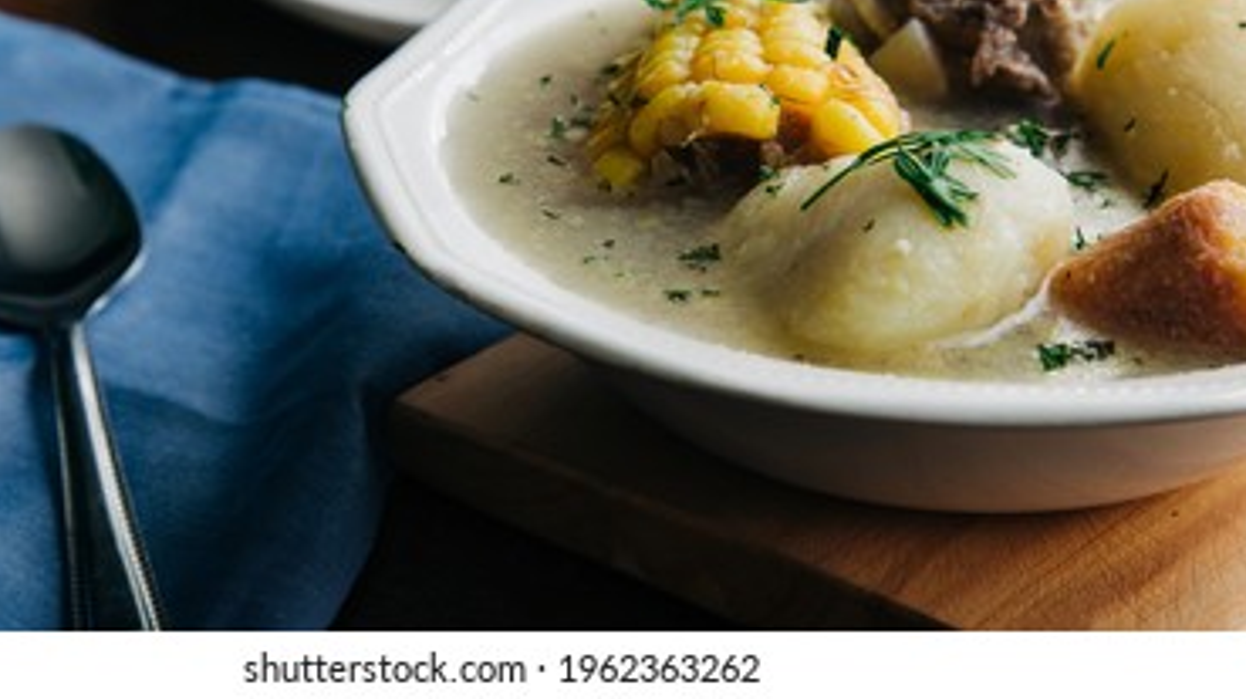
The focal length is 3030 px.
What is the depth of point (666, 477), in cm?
60.9
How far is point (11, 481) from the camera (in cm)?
64.1
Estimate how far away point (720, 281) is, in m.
0.589
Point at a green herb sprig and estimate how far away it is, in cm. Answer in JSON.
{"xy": [930, 167], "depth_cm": 57.0}
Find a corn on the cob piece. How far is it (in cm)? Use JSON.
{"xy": [741, 82], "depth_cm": 60.9}
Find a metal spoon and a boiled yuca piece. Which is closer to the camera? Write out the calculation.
Metal spoon: pixel (52, 281), depth ≈ 70.3 cm
Boiled yuca piece: pixel (896, 248), depth ≈ 56.2 cm
Comparison: 56.2 < 70.3
Answer: boiled yuca piece
